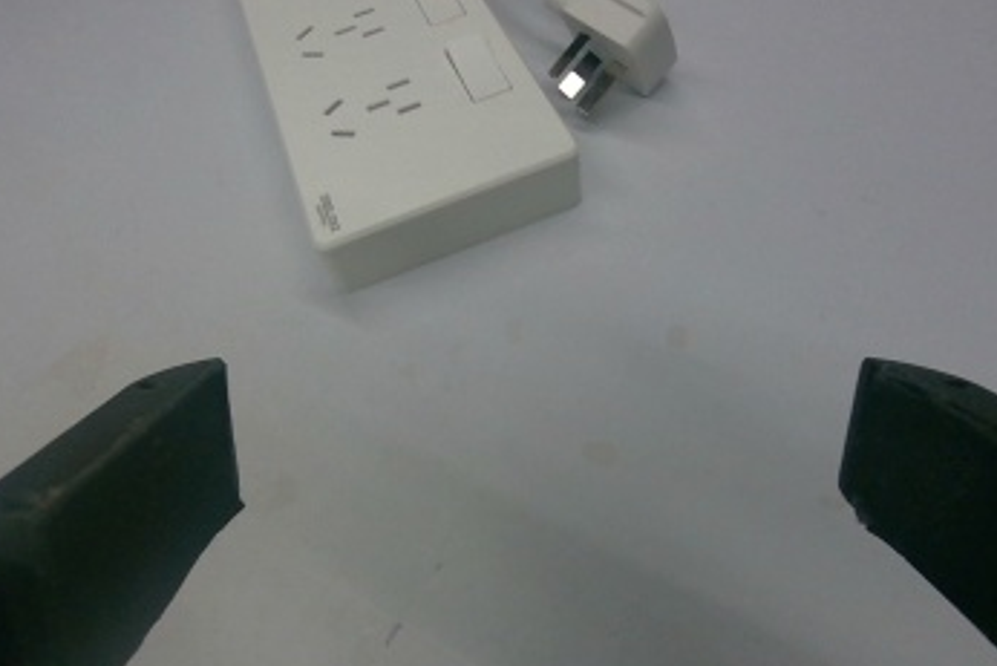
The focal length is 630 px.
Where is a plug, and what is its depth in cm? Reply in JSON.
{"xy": [620, 50], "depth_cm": 20.4}
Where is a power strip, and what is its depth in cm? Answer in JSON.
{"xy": [430, 145], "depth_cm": 19.8}
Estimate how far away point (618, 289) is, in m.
0.19
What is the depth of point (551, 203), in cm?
20.3
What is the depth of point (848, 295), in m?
0.18
